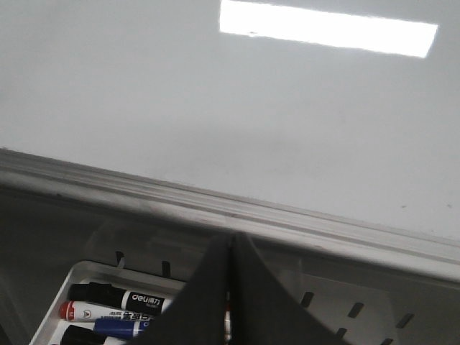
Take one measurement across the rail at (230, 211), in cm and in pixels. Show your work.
Actual size ≈ 1.7 cm
Endpoints: (227, 227), (234, 195)
Apparent size = √((234 − 227)² + (227 − 195)²) = 33 px
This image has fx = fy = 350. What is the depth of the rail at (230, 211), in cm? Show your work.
Depth = focal length × actual size / apparent size = 350 × 1.7 / 33 = 18.0 cm
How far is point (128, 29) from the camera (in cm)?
20.5
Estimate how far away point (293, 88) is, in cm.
19.9
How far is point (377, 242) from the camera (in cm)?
17.5
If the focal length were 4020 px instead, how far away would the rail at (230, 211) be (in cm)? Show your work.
Depth = focal length × actual size / apparent size = 4020 × 1.7 / 33 = 207.1 cm
